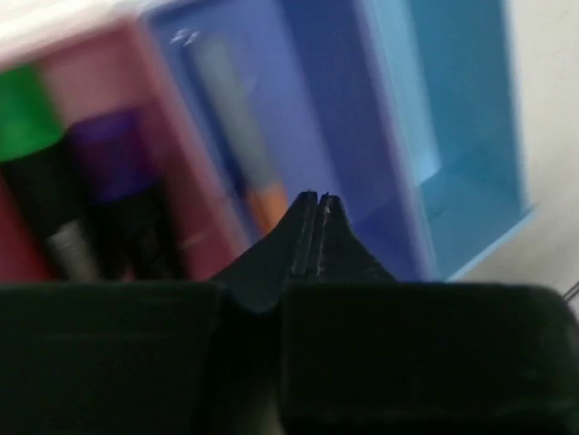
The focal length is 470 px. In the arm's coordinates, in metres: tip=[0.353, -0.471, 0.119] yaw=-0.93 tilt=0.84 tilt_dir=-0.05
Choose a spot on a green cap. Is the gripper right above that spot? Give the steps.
Green cap: pixel (14, 114)
Spot straight below the gripper: (214, 144)
Error right in the picture: about -0.076 m
Error up in the picture: about 0.025 m
Picture right, in the arm's axes = (cos(yaw), sin(yaw)) = (cos(-0.93), sin(-0.93)) = (0.598, -0.802)
Picture up, in the arm's axes = (-sin(yaw), cos(yaw)) = (0.802, 0.598)
Move = error right * picture right + error up * picture up = -0.076 * (0.598, -0.802) + 0.025 * (0.802, 0.598) = (-0.025, 0.076) m
Target = tip + move = (0.353, -0.471) + (-0.025, 0.076) = (0.328, -0.395) m
Distance to move = sqrt((-0.025)^2 + 0.076^2) = 0.080 m
Lined up (within 0.02 m)? 0.080 >= 0.02, so no
